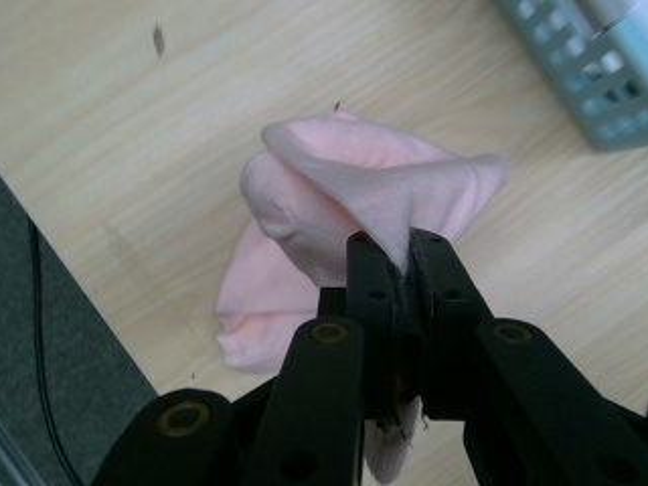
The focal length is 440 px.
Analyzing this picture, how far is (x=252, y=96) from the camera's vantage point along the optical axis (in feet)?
0.799

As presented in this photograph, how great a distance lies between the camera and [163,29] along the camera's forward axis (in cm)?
24.3

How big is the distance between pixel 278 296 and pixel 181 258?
60 millimetres

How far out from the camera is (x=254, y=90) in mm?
243

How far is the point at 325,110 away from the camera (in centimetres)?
24.2

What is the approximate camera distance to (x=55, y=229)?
0.250 metres

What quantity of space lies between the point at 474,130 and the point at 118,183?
19.9cm

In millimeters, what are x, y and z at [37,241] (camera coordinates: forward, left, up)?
(928, 576, 2)

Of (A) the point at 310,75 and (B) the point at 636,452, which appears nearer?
(B) the point at 636,452

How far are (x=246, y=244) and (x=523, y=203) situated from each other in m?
0.156

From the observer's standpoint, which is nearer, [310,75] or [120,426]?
[310,75]

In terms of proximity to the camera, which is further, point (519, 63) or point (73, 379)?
point (73, 379)

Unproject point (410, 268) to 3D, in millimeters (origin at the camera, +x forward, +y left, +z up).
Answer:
(95, -19, -6)

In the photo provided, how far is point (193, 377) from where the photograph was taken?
252 millimetres

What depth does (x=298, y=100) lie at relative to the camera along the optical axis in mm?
243

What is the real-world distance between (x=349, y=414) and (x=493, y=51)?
0.241 m

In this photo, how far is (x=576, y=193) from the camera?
24.0 centimetres

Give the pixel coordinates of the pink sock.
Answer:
(353, 191)
